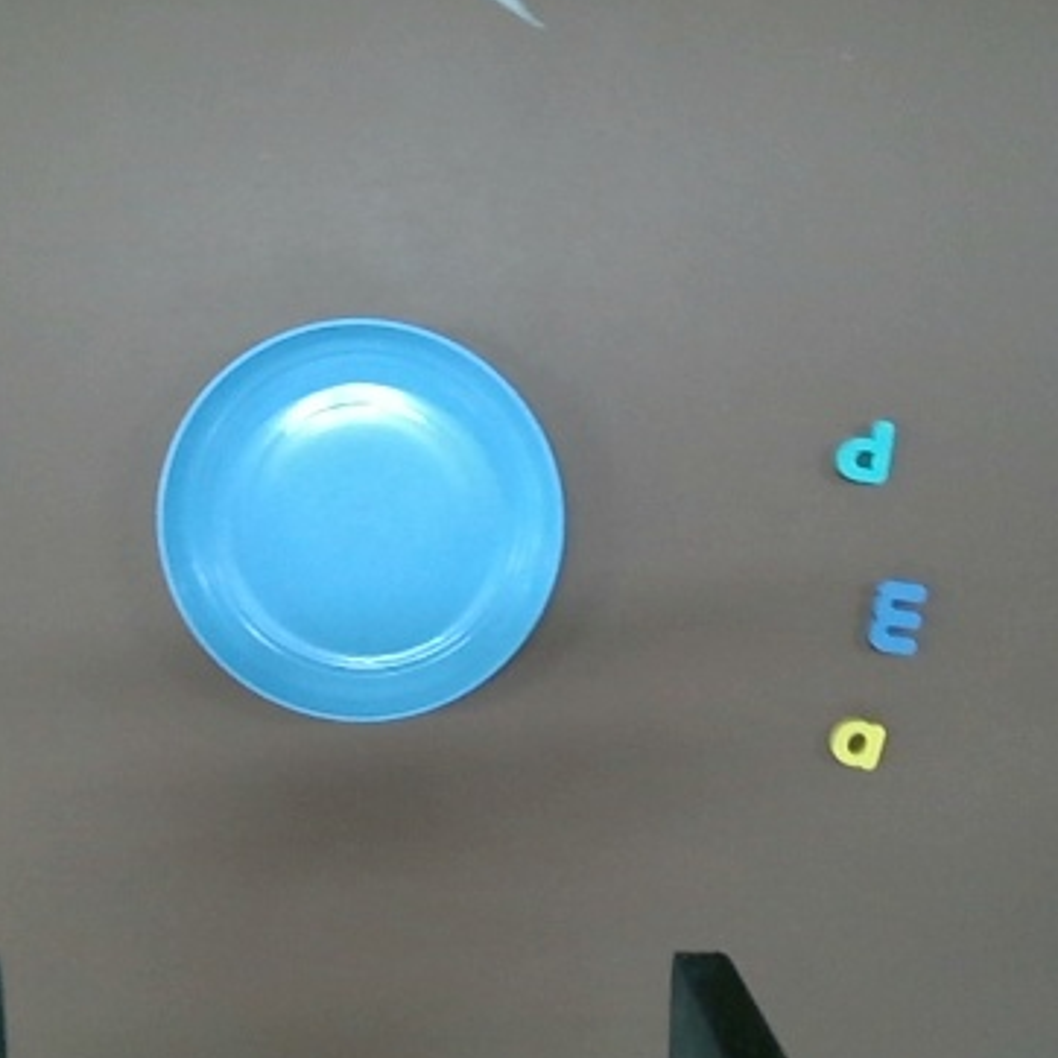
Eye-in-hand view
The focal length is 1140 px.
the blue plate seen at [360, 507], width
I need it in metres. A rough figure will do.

0.20 metres

